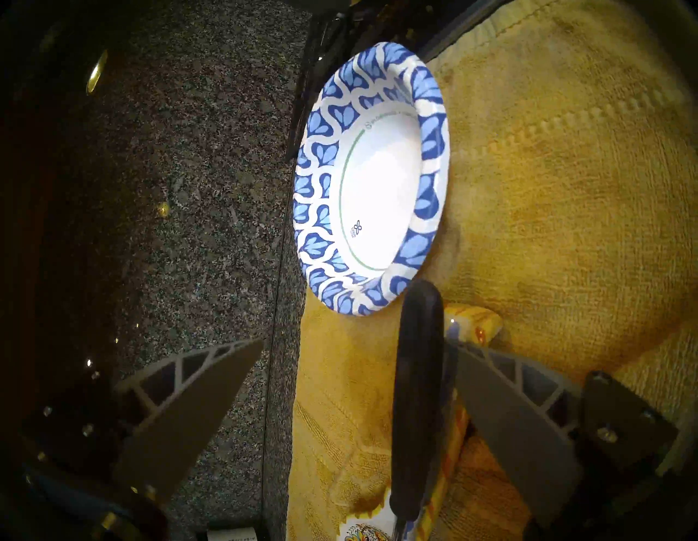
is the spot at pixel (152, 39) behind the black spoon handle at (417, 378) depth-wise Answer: Yes
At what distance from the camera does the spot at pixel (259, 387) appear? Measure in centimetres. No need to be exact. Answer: 52
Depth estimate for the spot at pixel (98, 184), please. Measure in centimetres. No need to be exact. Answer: 39
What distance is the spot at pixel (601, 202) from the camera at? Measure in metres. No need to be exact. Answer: 0.08
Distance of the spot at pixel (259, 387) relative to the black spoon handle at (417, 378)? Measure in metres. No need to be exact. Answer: 0.51
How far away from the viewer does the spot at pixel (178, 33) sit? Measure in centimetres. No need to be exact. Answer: 44
